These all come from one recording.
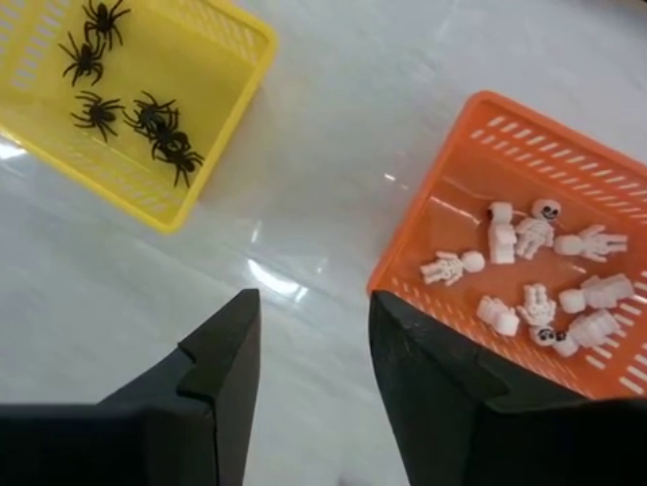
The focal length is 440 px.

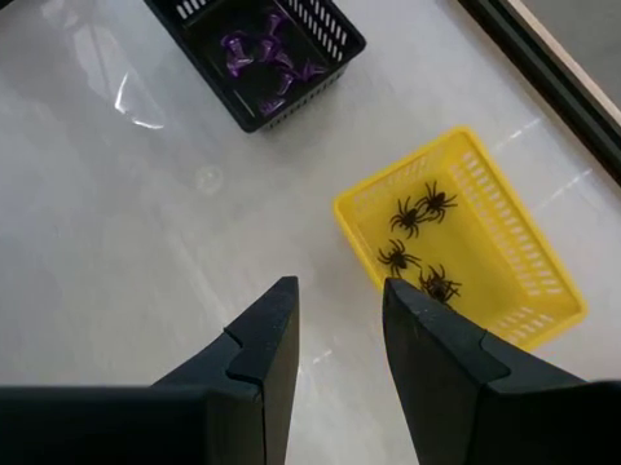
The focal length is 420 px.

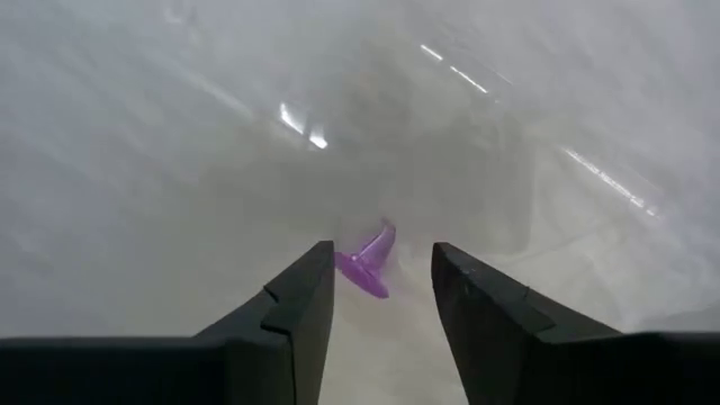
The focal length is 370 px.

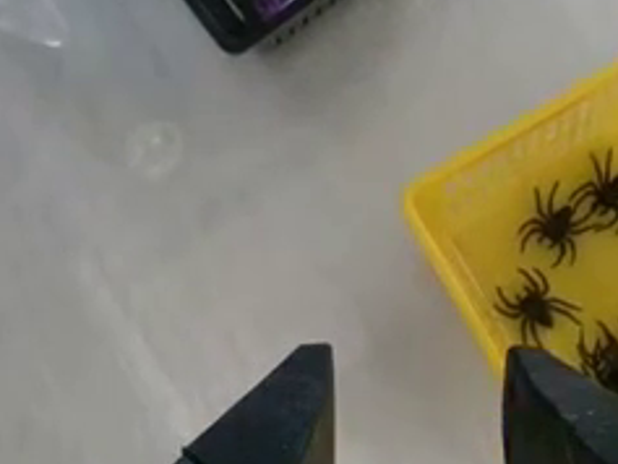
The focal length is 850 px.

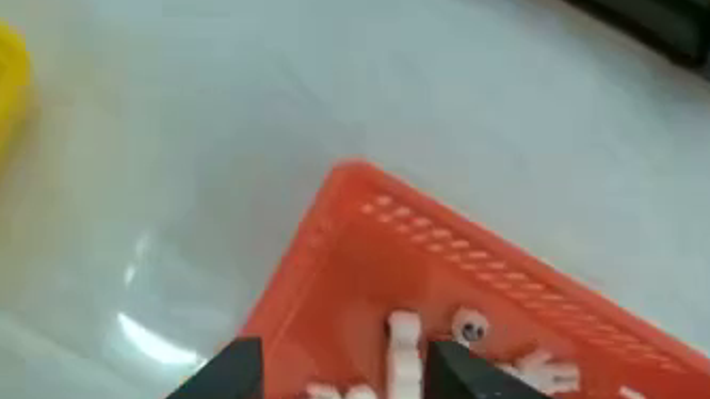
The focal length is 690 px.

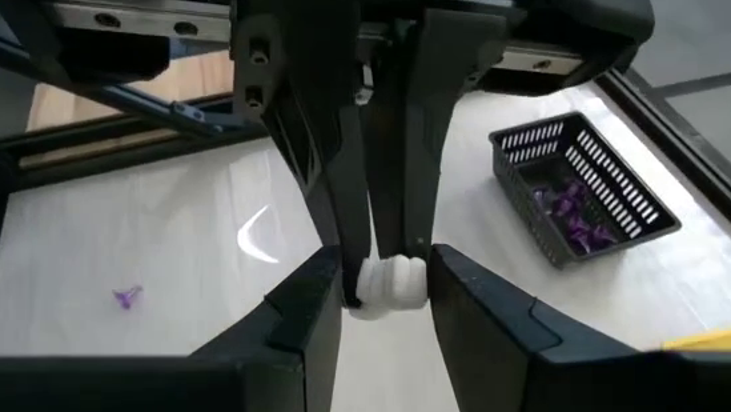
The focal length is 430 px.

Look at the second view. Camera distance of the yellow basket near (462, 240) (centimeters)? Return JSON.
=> {"value_cm": 33.4}
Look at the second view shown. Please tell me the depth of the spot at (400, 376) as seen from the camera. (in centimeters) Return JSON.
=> {"value_cm": 9.2}
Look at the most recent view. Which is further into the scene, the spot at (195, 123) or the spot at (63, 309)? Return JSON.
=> {"value": "spot at (195, 123)"}
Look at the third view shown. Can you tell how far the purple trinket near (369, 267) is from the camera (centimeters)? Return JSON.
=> {"value_cm": 12.2}
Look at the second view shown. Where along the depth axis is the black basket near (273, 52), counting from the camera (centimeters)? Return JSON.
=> {"value_cm": 36.5}
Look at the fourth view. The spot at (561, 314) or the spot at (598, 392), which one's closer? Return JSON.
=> {"value": "spot at (598, 392)"}
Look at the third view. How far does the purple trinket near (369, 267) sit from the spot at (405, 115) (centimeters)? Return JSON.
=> {"value_cm": 5.0}
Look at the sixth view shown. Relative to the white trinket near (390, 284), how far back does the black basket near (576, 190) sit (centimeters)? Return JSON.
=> {"value_cm": 36.0}
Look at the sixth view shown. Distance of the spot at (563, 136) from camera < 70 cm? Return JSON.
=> {"value": true}
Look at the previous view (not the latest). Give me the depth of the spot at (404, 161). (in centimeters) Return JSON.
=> {"value_cm": 26.6}
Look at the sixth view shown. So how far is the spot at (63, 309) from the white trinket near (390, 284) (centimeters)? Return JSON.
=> {"value_cm": 40.0}
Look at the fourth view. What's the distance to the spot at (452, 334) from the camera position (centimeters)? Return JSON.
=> {"value_cm": 33.7}
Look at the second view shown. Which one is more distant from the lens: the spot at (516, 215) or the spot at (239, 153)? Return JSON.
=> {"value": "spot at (239, 153)"}
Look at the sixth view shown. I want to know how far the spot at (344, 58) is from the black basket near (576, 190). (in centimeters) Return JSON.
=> {"value_cm": 42.4}
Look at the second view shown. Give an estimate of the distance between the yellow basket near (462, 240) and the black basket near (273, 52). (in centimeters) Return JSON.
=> {"value_cm": 22.6}
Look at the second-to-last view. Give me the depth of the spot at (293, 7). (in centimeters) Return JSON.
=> {"value_cm": 26.1}
